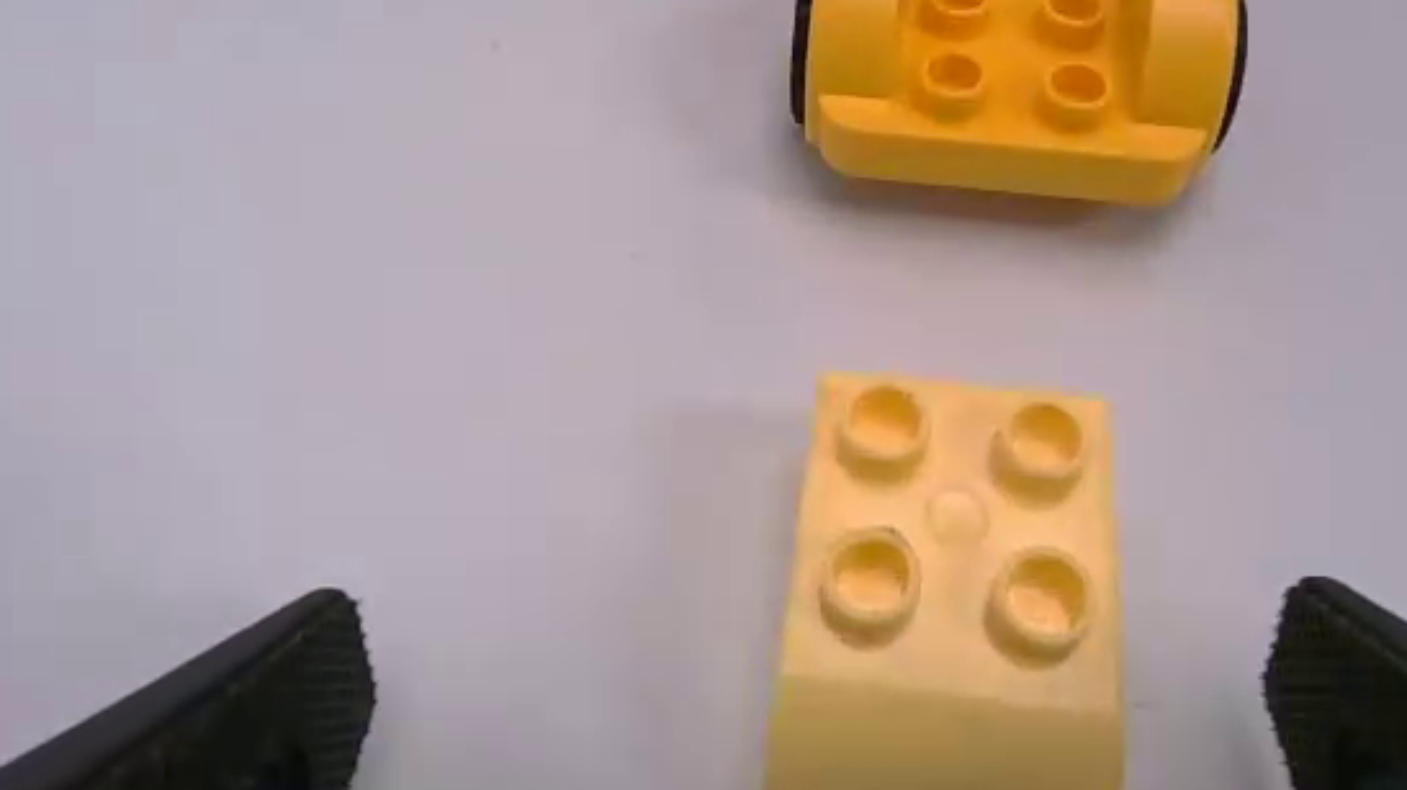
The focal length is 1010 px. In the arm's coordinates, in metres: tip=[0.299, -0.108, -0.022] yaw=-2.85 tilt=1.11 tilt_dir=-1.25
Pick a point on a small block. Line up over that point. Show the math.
Small block: pixel (953, 678)
Spot straight below the gripper: (821, 641)
Gap right in the picture ≈ 0.011 m
Gap up in the picture ≈ -0.003 m
Picture right, in the arm's axes = (cos(yaw), sin(yaw)) = (cos(-2.85), sin(-2.85)) = (-0.958, -0.287)
Picture up, in the arm's axes = (-sin(yaw), cos(yaw)) = (0.287, -0.958)
Move = gap right × picture right + gap up × picture up = 0.011 × (-0.958, -0.287) + (-0.003) × (0.287, -0.958) = (-0.011, 0.000) m
Target = tip + move = (0.299, -0.108) + (-0.011, 0.000) = (0.288, -0.108) m
Length of the move = √((-0.011)² + 0.000²) = 0.011 m
Lined up before the move (within 0.02 m)? 0.011 < 0.02, so yes
